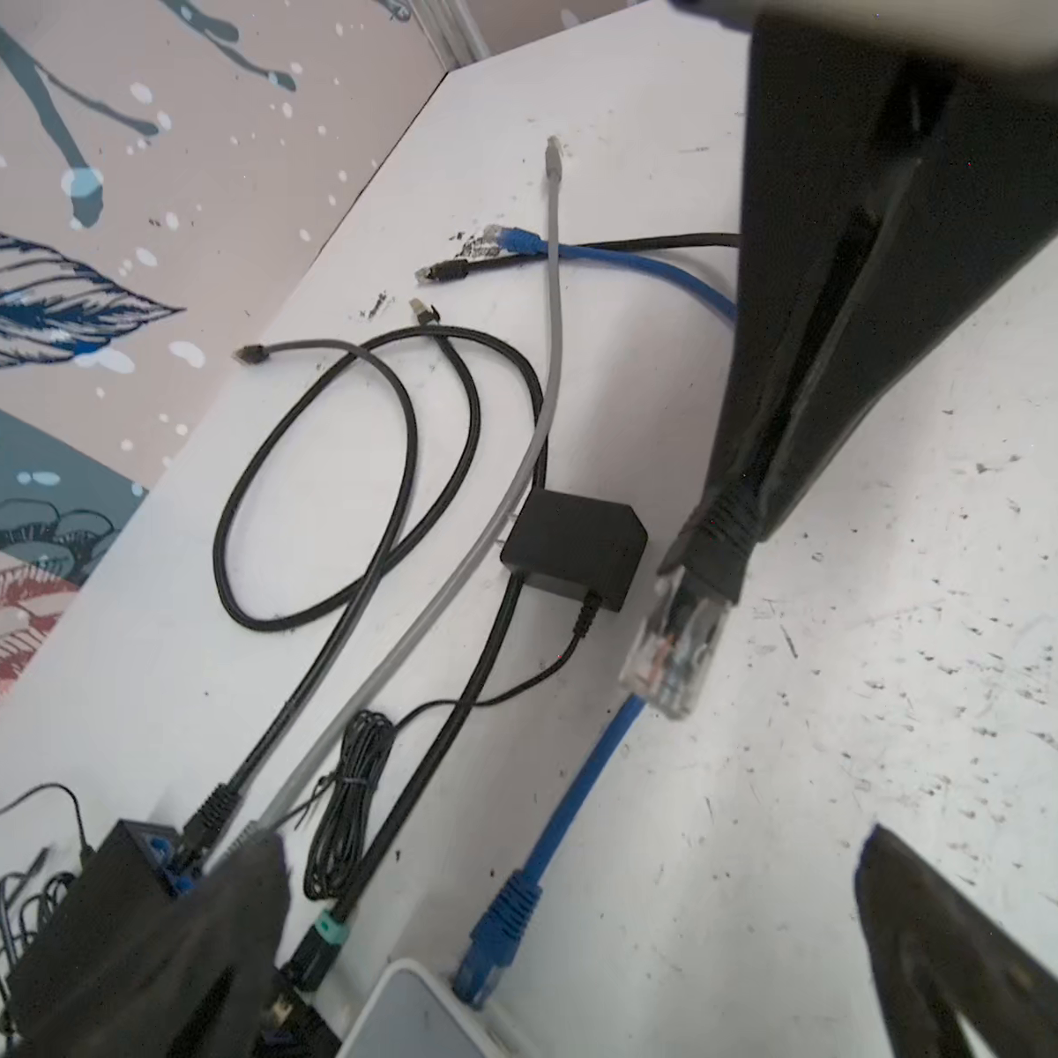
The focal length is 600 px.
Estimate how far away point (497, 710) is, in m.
0.241
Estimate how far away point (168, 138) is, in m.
0.503
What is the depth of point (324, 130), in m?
0.605
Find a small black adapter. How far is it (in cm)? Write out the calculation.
Location: (577, 538)
Opposite edges: (513, 525), (637, 564)
Size in pixels = √((637 - 513)² + (564 - 525)²) = 130 px
Physical size ≈ 5.4 cm
Depth = focal length × physical size / size in pixels = 600 × 5.4 / 130 = 24.9 cm
